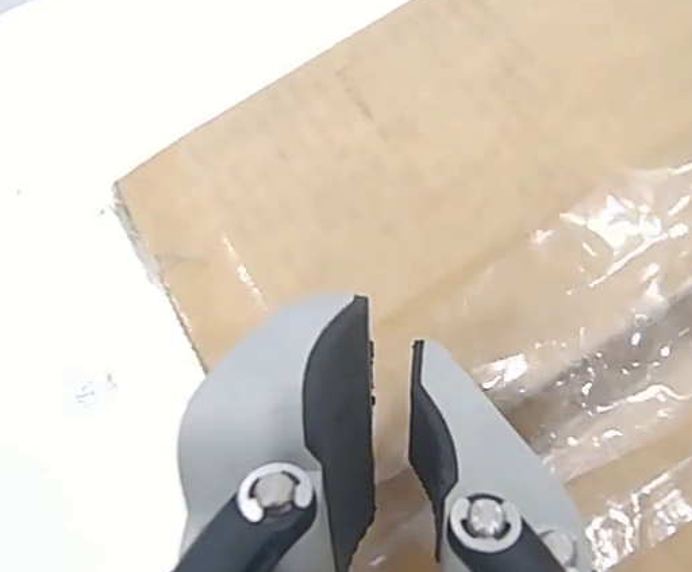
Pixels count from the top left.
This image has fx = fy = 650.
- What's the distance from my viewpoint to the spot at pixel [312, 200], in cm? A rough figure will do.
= 18
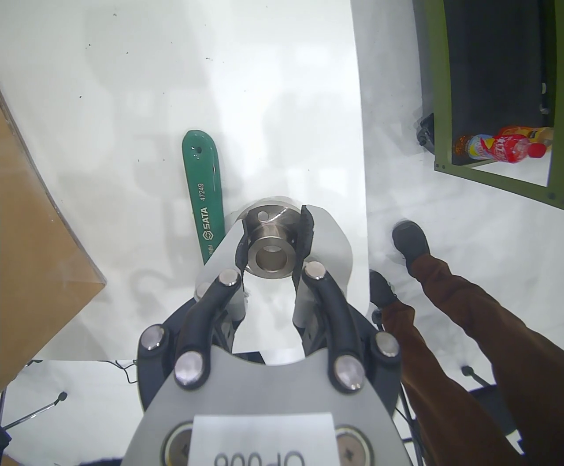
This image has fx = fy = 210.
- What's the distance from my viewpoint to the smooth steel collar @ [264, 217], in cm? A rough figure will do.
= 13
